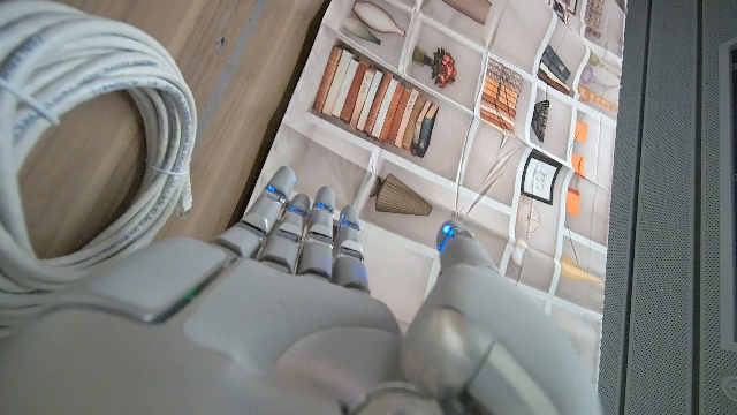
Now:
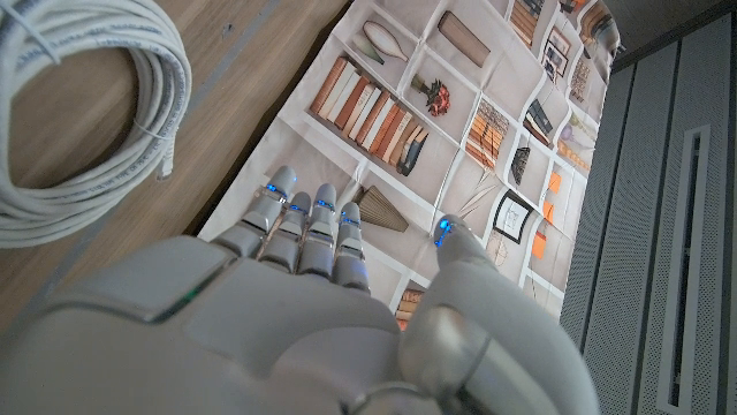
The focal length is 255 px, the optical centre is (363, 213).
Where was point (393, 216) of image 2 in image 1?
[414, 201]
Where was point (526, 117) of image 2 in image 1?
[540, 67]
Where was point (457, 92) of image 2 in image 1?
[462, 57]
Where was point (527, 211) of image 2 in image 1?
[556, 168]
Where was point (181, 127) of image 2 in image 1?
[193, 157]
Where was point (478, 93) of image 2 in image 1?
[484, 53]
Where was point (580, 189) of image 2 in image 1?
[610, 133]
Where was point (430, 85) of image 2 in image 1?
[432, 56]
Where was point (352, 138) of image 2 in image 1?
[361, 129]
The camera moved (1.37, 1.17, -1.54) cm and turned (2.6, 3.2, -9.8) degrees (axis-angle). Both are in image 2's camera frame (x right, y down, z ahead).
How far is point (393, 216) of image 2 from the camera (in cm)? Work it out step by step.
Same point in image 1: (414, 201)
Lens distortion: small
With the camera's turn undone = (414, 201) rotated by (-2.6, -3.2, 9.8) degrees = (400, 220)
Disparity in x = 400 - 393 = 7 px, too small to triangulate
Depth by eye ~ 55.4 cm
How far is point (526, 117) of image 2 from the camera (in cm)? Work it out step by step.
Same point in image 1: (540, 67)
Lens distortion: small, but non-square pixels can throw off triangulation
Depth by eye ~ 75.5 cm
